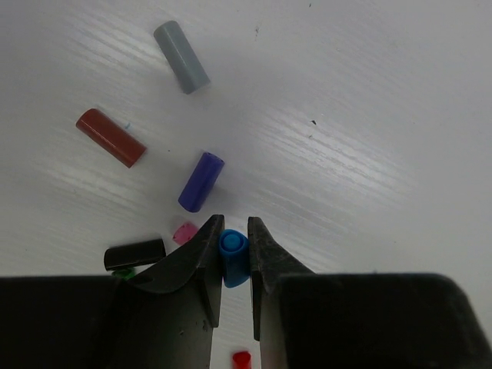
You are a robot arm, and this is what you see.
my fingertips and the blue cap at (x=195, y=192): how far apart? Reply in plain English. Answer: roughly 2.6 cm
